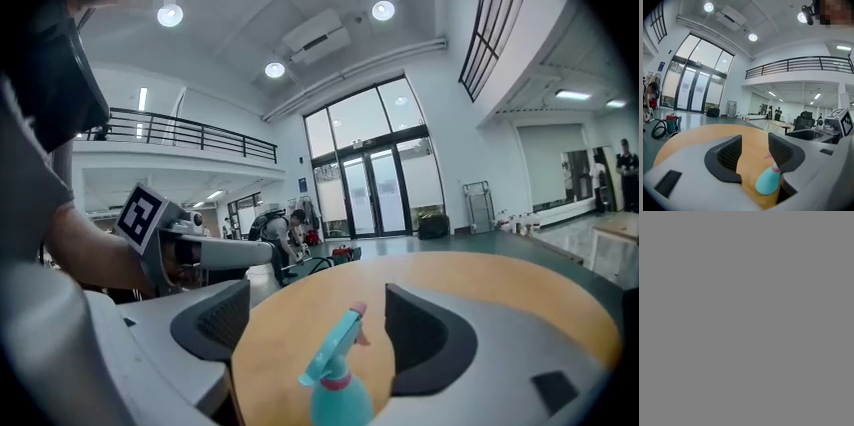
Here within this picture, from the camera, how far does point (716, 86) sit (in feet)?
11.121

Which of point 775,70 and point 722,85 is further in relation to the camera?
point 722,85

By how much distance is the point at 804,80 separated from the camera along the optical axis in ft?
5.161

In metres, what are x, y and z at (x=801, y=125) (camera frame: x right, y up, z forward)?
(1.211, -0.470, 1.119)

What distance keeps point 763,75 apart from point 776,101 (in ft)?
14.295

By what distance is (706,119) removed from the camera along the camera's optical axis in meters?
2.520

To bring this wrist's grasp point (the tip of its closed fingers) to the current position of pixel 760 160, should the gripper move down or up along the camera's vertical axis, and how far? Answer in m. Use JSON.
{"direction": "down", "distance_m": 0.252}

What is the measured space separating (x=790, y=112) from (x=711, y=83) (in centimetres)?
688.7

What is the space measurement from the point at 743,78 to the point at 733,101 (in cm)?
169.3

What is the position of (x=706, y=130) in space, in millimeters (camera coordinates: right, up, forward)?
(-371, -212, 476)

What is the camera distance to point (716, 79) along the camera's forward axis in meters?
3.260

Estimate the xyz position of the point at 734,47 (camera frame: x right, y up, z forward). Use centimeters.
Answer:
(-98.6, 367.1, 311.8)

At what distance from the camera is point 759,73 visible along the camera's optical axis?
331.3cm

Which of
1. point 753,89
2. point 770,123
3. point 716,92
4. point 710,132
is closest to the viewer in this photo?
point 710,132

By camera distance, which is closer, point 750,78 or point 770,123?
point 770,123

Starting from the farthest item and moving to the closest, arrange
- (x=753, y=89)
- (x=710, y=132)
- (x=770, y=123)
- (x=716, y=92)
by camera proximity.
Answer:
(x=753, y=89) → (x=716, y=92) → (x=770, y=123) → (x=710, y=132)

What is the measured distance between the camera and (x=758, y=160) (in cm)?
27.5

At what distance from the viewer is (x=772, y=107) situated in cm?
665.4

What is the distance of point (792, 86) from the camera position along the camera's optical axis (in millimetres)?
2640

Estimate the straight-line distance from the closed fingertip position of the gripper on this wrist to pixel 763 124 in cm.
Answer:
454.6

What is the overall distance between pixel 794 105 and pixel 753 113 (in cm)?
414.8

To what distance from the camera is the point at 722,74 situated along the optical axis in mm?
3401

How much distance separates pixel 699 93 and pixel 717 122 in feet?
5.988

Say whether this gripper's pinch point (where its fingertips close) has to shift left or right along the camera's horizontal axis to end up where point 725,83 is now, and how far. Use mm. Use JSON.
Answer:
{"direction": "left", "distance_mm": 1367}

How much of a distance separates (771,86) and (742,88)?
6.413 feet

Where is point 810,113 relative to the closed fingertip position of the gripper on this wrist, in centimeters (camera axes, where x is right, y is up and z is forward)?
(130.1, -13.2, 85.7)

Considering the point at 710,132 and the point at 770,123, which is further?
the point at 770,123
